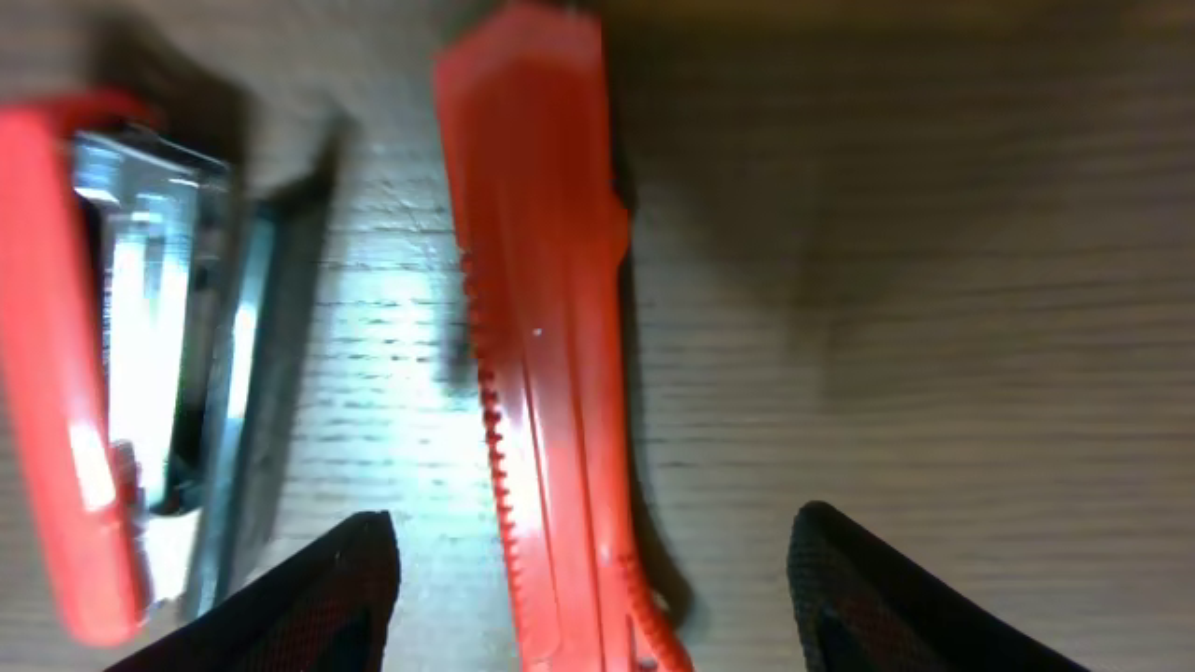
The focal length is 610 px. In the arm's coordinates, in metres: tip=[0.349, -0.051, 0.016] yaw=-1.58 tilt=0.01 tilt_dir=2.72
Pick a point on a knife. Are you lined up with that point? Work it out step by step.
Knife: pixel (551, 355)
Spot straight below the gripper: (591, 498)
Error right in the picture ≈ -0.006 m
Error up in the picture ≈ 0.028 m
Picture right, in the arm's axes = (cos(yaw), sin(yaw)) = (cos(-1.58), sin(-1.58)) = (-0.009, -1.000)
Picture up, in the arm's axes = (-sin(yaw), cos(yaw)) = (1.000, -0.009)
Move = error right * picture right + error up * picture up = -0.006 * (-0.009, -1.000) + 0.028 * (1.000, -0.009) = (0.028, 0.006) m
New position = tip + move = (0.349, -0.051) + (0.028, 0.006) = (0.377, -0.045) m
Distance to move = sqrt(0.028^2 + 0.006^2) = 0.029 m
Lined up (within 0.02 m)? 0.029 >= 0.02, so no
